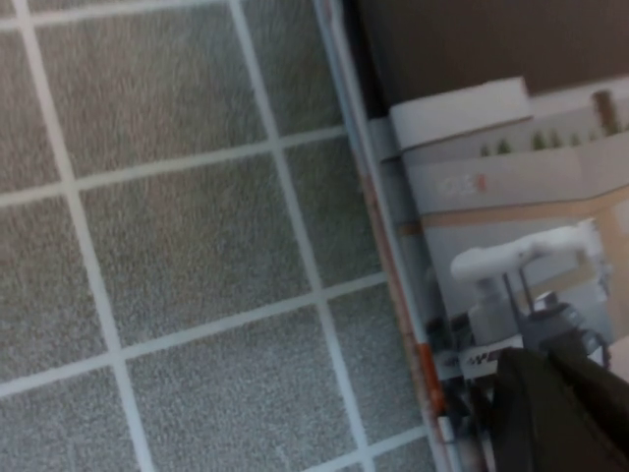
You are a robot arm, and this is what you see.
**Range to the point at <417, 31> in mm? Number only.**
147

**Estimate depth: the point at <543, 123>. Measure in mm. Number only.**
145

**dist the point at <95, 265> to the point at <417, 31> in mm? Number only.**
94

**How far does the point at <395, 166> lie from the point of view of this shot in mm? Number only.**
147

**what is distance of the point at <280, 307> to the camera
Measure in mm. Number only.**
133

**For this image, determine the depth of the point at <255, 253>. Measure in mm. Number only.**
134

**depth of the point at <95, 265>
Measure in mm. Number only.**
124

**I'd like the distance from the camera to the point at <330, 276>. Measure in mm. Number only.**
138

